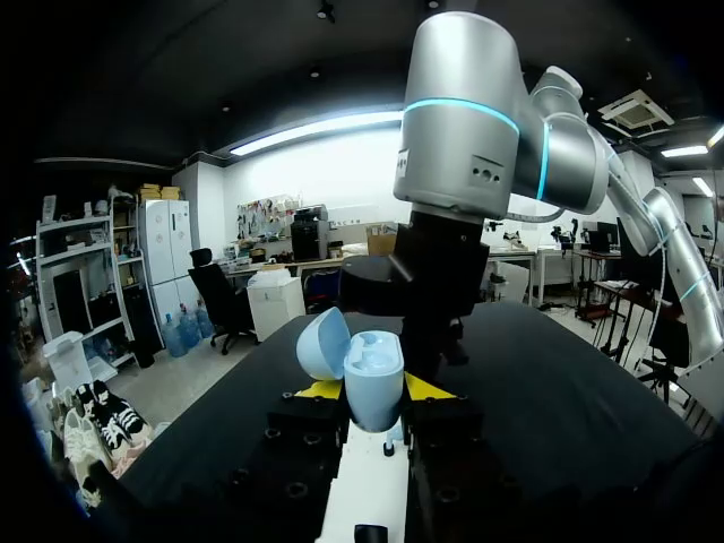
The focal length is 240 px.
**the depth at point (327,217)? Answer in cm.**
291.0 centimeters

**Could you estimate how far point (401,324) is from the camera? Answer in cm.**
56.3 centimeters

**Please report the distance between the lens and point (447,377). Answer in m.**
0.331 meters

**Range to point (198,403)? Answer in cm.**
26.4 centimeters

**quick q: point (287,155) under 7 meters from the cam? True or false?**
true

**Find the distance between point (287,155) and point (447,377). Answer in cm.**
367.3 centimeters

